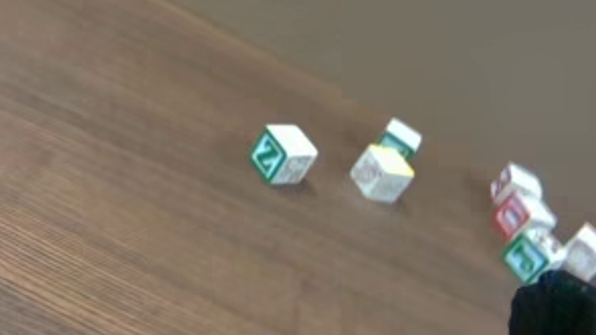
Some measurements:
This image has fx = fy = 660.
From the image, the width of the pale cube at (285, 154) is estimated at 0.04 meters.
